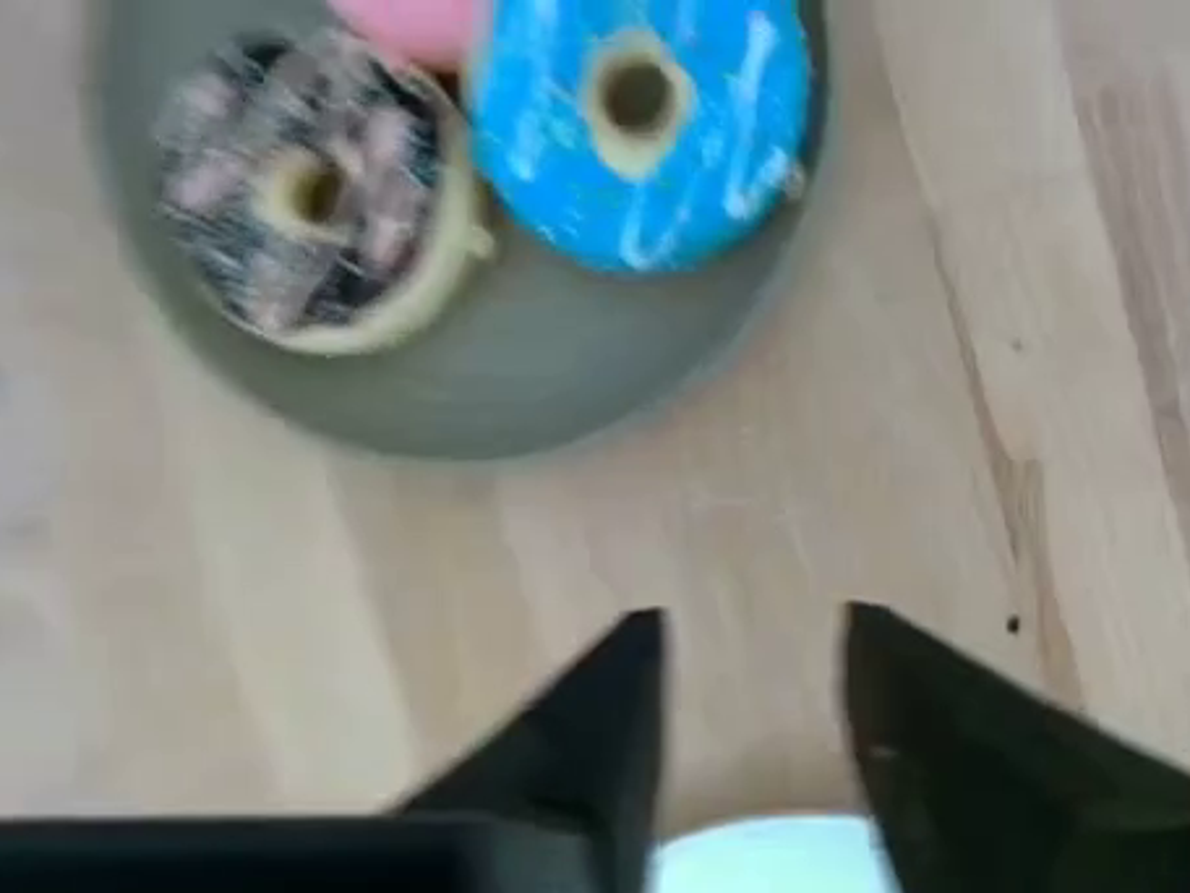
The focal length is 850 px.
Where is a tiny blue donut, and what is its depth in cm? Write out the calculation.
Pixel: (640, 103)
Endpoints: (476, 135), (802, 135)
Apparent size = 802 − 476 = 326 px
Actual size ≈ 7.2 cm
Distance from the camera = focal length × actual size / apparent size = 850 × 7.2 / 326 = 18.8 cm
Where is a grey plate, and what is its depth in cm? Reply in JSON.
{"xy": [559, 348], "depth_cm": 22.3}
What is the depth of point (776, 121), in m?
0.182
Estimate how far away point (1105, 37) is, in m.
0.212
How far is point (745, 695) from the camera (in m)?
0.236
